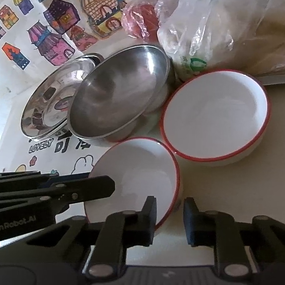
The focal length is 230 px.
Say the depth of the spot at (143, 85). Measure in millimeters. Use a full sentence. The spot at (143, 85) has a depth from the camera of 223 millimeters.
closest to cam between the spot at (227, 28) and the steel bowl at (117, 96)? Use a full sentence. Depth-wise, of the spot at (227, 28) and the steel bowl at (117, 96), the nearer is the spot at (227, 28).
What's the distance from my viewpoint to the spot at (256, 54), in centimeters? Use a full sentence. In camera coordinates, the spot at (256, 54) has a depth of 16.9 centimeters.
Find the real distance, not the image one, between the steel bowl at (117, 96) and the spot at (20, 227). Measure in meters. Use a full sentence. The estimated distance from the spot at (20, 227) to the steel bowl at (117, 96) is 0.163 meters.
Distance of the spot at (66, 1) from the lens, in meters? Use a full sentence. The range from the camera to the spot at (66, 1) is 0.331 meters.
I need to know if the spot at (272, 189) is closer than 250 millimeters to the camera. Yep
